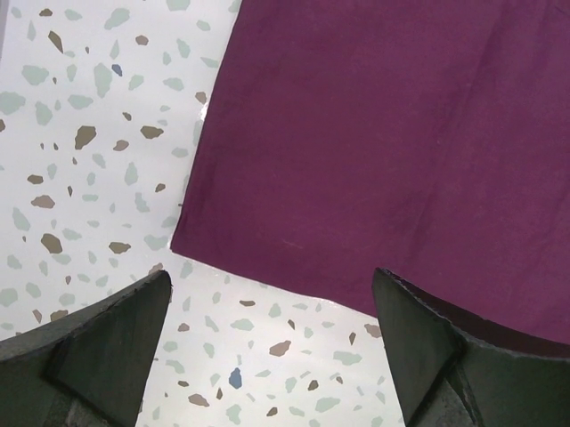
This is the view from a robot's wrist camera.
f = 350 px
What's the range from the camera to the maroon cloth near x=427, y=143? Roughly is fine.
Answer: 11 inches
